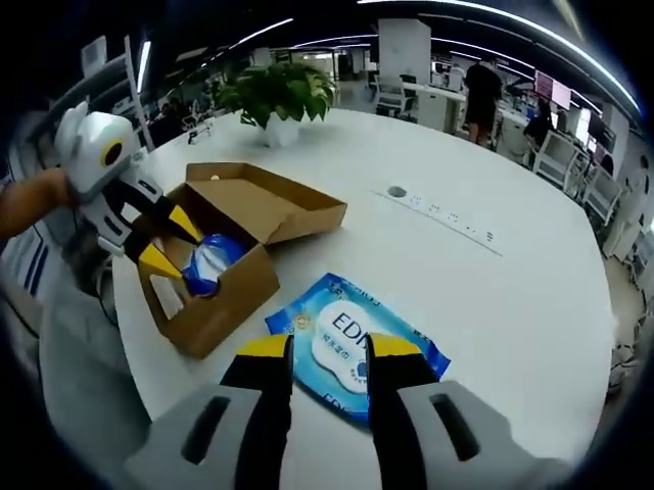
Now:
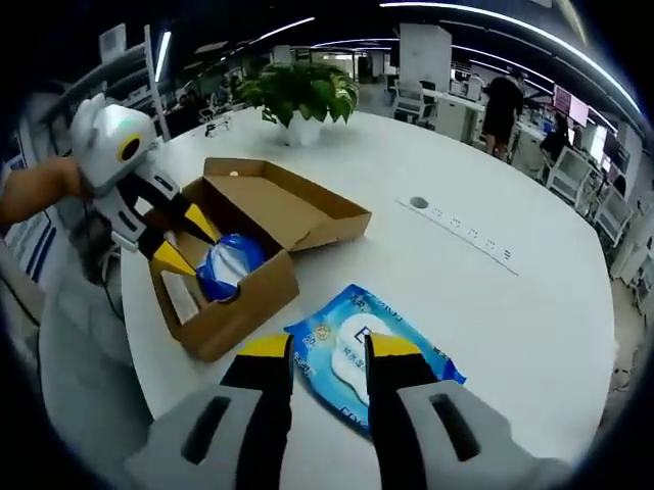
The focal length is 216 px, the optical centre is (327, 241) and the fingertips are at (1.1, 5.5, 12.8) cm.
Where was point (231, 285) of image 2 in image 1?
[212, 281]
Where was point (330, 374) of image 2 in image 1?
[311, 361]
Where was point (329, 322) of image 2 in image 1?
[308, 310]
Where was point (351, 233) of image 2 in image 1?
[327, 225]
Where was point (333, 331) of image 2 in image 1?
[312, 319]
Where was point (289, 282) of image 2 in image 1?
[268, 275]
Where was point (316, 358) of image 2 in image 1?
[296, 347]
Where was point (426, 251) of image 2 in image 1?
[404, 238]
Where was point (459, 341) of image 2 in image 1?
[442, 325]
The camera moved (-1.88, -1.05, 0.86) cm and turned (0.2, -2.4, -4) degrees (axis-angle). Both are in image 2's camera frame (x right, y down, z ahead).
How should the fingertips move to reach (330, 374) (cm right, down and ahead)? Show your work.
Match in image 1: (311, 361)
Lens distortion: too large to triangulate
Depth by eye ≈ 17.8 cm
Right of the camera ≈ 0.3 cm
Down from the camera ≈ 12.7 cm
Offset = (right, down, depth) - fingertips = (0.3, 12.7, 17.8) - (1.1, 5.5, 12.8) = (-0.8, 7.2, 5.0) cm
Between the fingers? no
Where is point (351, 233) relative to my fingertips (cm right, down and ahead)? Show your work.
Match in image 1: (327, 225)
Lens distortion: small
With the camera's turn undone = (327, 225) rotated by (-0.2, 2.4, 4) degrees = (337, 226)
Parallax in x = 337 - 351 = -14 px
Pixels from centre = 337 - 327 = 10 px
Depth = (focal length × move right - pixels from centre × move ahead) / parallax = (216 × (-1.88) - 10 × 0.86) / (-14) = (-406.08 - 8.6) / (-14) = -414.68 / (-14) = 29.6 cm
Right of the camera = (x - centre x) × depth / focal length = (351 - 327) × 29.6 / 216 = 3.3 cm
Down from the camera = (y - centre y) × depth / focal length = (233 - 241) × 29.6 / 216 = -1.1 cm
Offset = (right, down, depth) - fingertips = (3.3, -1.1, 29.6) - (1.1, 5.5, 12.8) = (2.2, -6.6, 16.8) cm
Between the fingers? no
